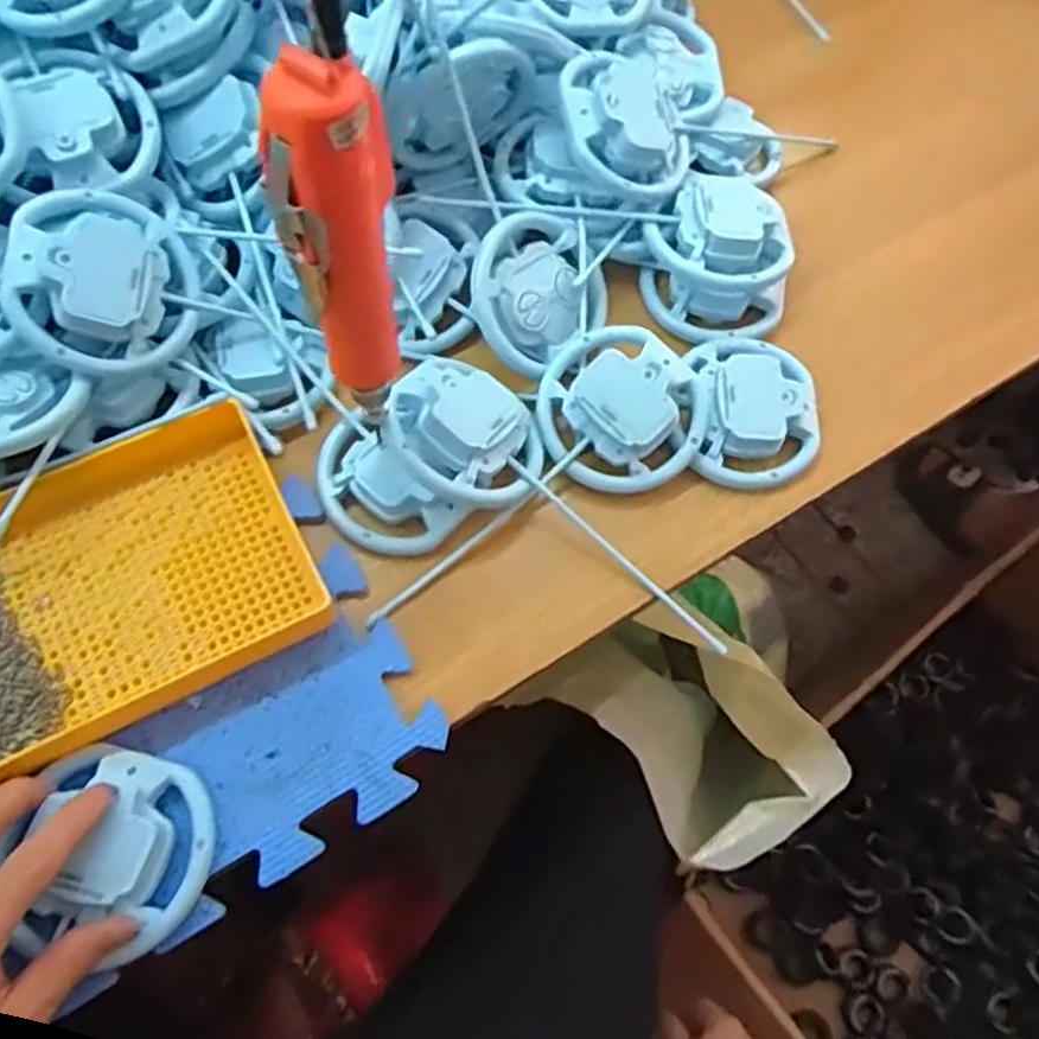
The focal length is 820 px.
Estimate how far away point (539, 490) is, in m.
0.478
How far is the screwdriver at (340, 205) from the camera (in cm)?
34.7
